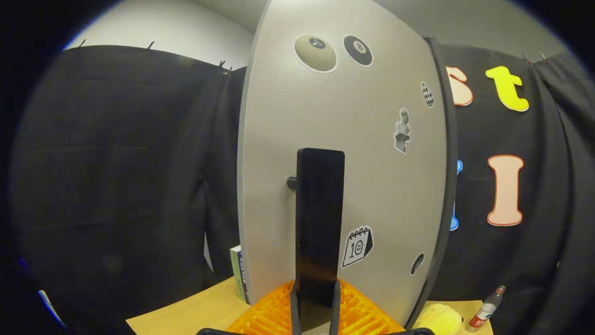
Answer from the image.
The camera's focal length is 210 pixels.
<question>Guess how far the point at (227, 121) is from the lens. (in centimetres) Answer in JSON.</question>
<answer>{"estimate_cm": 95.1}</answer>
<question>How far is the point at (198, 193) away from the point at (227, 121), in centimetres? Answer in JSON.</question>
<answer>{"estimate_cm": 40.6}</answer>
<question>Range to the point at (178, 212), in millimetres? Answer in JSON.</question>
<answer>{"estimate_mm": 816}</answer>
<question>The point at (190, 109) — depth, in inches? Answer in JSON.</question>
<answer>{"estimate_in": 35.0}</answer>
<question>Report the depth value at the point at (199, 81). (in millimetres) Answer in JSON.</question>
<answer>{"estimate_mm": 917}</answer>
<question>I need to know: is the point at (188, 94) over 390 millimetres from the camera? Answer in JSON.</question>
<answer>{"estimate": true}</answer>
